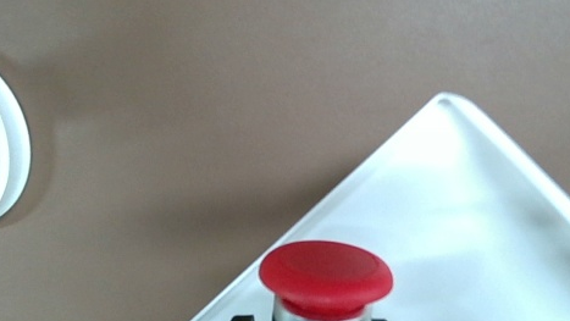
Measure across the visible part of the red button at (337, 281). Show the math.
Physical size ≈ 3.9 cm
Edges: (263, 281), (392, 281)
Size in pixels = 392 - 263 = 129 px
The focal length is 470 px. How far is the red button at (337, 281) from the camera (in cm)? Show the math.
Depth = focal length × physical size / size in pixels = 470 × 3.9 / 129 = 14.2 cm
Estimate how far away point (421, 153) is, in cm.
24.8
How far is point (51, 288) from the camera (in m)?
0.410
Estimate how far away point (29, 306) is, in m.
0.416
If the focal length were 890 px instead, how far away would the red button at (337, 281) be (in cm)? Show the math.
Depth = focal length × physical size / size in pixels = 890 × 3.9 / 129 = 26.9 cm
